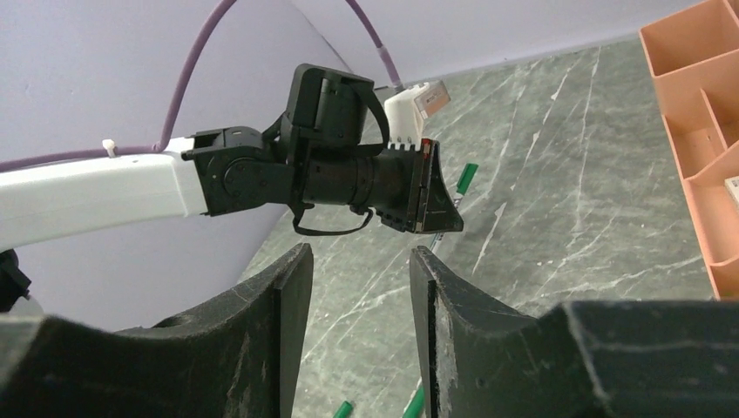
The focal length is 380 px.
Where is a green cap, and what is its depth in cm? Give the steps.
Pixel: (468, 173)
Edges: (459, 193), (472, 163)
Size in the image = sqrt((472 - 459)^2 + (193 - 163)^2) = 33 px
Actual size ≈ 4.2 cm
Depth = focal length * actual size / size in the image = 380 * 4.2 / 33 = 48.4 cm
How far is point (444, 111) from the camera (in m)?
0.673
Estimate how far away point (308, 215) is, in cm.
74.8
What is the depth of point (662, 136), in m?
0.386
